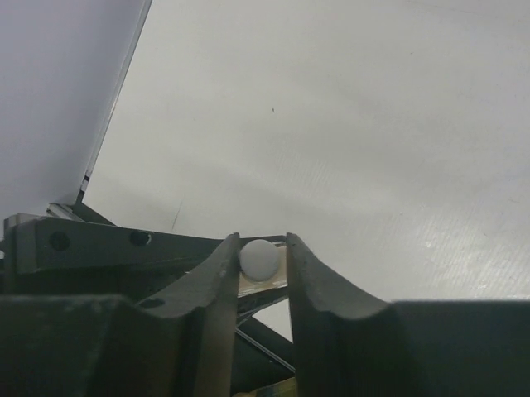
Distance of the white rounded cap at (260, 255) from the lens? 0.126 metres
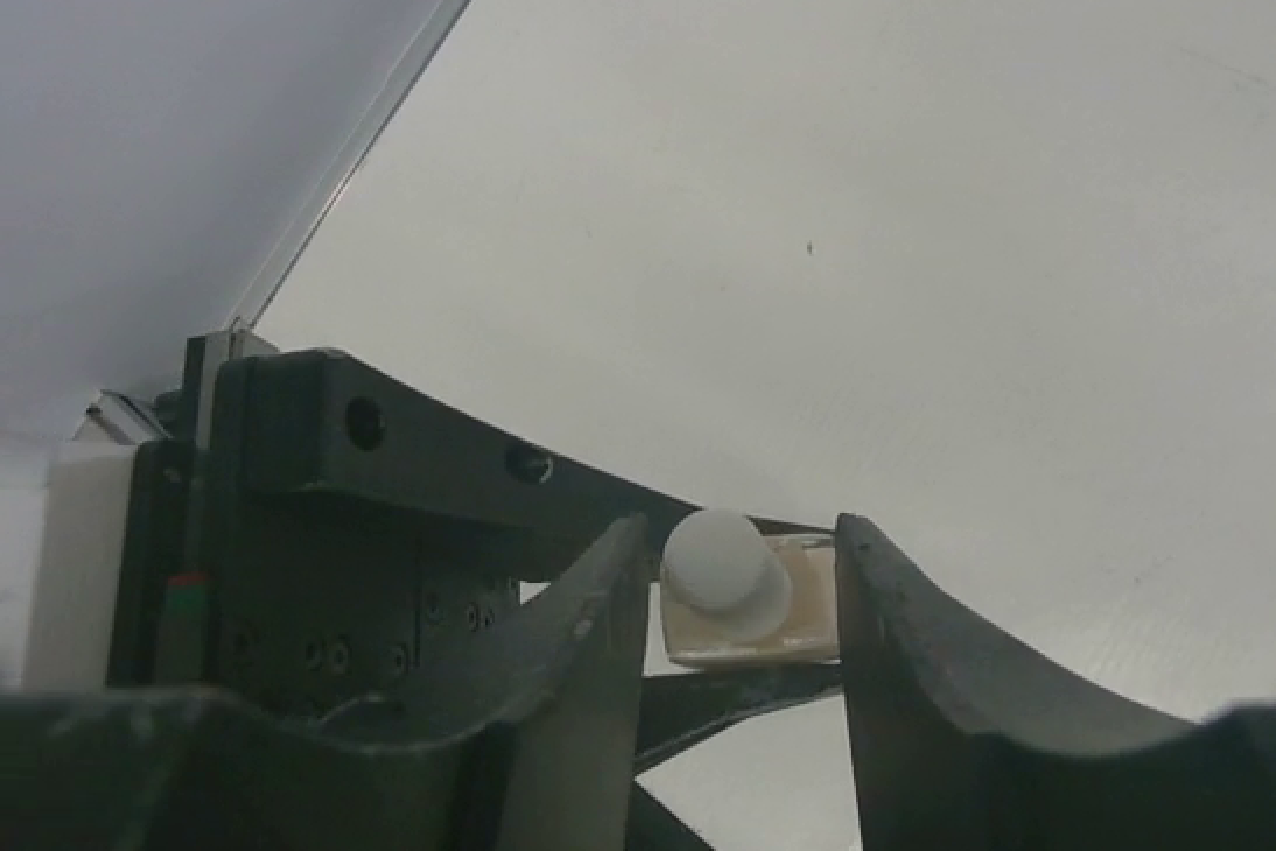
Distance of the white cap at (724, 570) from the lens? 0.159 metres
